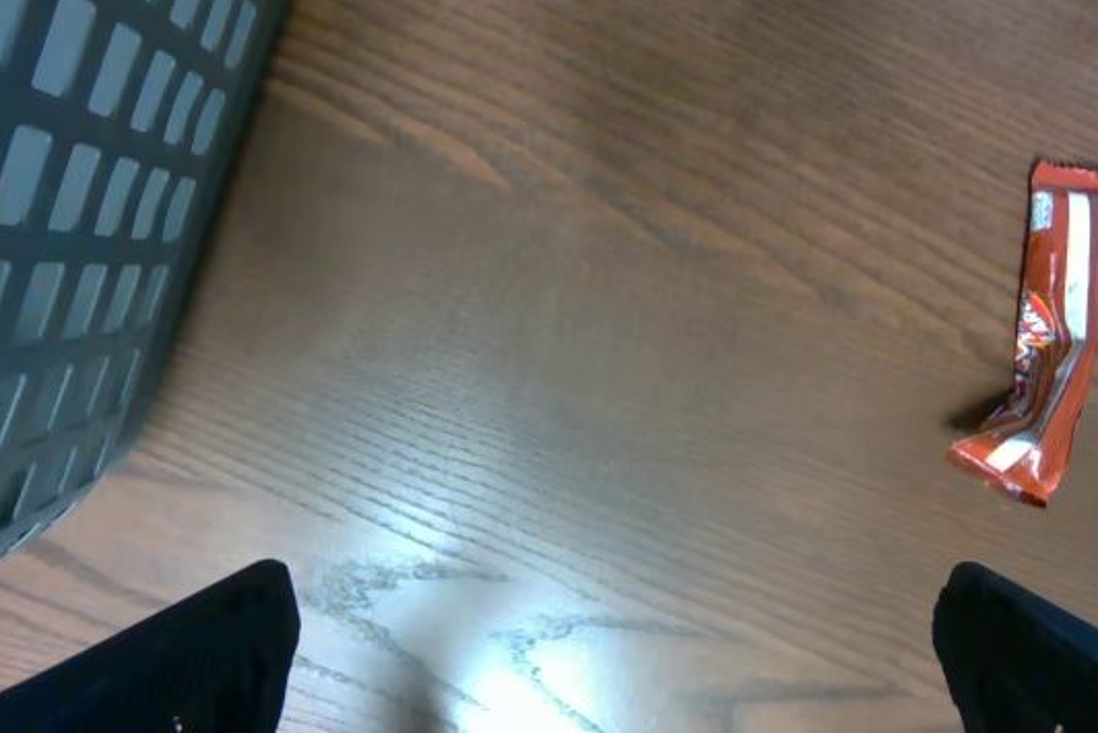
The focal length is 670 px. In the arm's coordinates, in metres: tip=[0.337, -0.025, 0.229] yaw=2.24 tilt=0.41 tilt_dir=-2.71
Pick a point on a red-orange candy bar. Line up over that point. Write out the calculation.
Red-orange candy bar: pixel (1018, 447)
Spot straight below the gripper: (561, 402)
Error right in the picture ~ 0.215 m
Error up in the picture ~ -0.016 m
Picture right, in the arm's axes = (cos(yaw), sin(yaw)) = (cos(2.24), sin(2.24)) = (-0.620, 0.784)
Picture up, in the arm's axes = (-sin(yaw), cos(yaw)) = (-0.784, -0.620)
Move = error right * picture right + error up * picture up = 0.215 * (-0.620, 0.784) + (-0.016) * (-0.784, -0.620) = (-0.121, 0.178) m
Goal = tip + move = (0.337, -0.025) + (-0.121, 0.178) = (0.216, 0.153) m
Length of the move = sqrt((-0.121)**2 + 0.178**2) = 0.215 m
Lined up before the move (within 0.02 m)? 0.215 >= 0.02, so no
